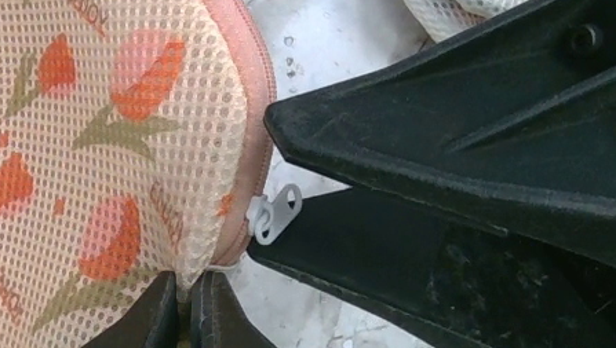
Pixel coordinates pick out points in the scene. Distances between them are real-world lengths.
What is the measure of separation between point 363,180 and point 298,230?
0.036 meters

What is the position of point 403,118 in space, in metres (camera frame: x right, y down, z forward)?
(0.019, -0.011, 0.128)

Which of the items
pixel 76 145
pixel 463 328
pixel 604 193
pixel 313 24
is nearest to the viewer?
pixel 604 193

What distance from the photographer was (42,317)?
167mm

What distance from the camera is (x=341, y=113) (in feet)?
0.418

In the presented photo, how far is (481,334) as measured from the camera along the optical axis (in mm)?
144

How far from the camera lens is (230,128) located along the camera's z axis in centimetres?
13.9

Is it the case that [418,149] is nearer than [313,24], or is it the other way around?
[418,149]

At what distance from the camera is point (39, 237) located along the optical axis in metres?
0.173

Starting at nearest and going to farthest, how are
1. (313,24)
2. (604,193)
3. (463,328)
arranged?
(604,193) → (463,328) → (313,24)

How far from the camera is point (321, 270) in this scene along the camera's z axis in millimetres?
146

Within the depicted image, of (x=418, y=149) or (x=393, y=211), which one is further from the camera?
(x=393, y=211)

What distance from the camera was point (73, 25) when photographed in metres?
0.168

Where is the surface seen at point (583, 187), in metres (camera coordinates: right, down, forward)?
(0.051, 0.003, 0.122)

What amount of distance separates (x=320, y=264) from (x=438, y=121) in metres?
0.045

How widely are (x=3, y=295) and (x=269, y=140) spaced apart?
10.3cm

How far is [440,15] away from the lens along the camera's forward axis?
0.322 m

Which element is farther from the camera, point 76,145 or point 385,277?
point 76,145

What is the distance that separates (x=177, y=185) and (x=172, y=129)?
14 millimetres

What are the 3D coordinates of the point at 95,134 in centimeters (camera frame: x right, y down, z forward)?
(-6.1, -1.2, 16.5)

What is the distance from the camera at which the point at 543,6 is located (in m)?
0.139

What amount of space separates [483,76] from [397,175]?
0.126 ft

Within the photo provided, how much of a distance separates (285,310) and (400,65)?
0.648 ft
